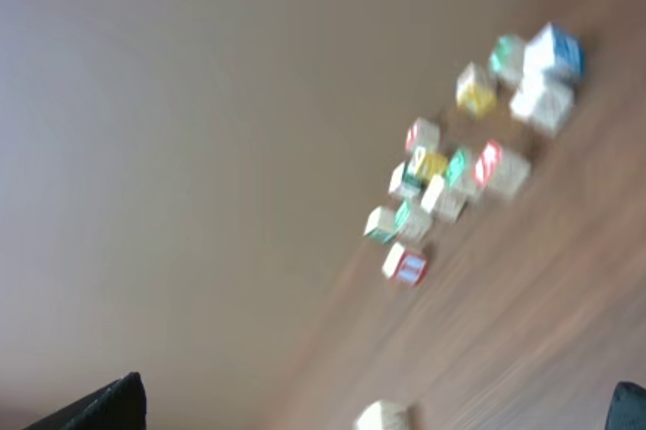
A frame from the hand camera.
Input: With a tolerance of 0.05 metres, is the gripper pointed at the plain whitish cube at 442,200? Answer yes or no.
Output: No
Input: Give the along-axis distance from the fingertip plane to the plain whitish cube at 442,200. Tell me briefly.
Output: Around 0.349 metres to go.
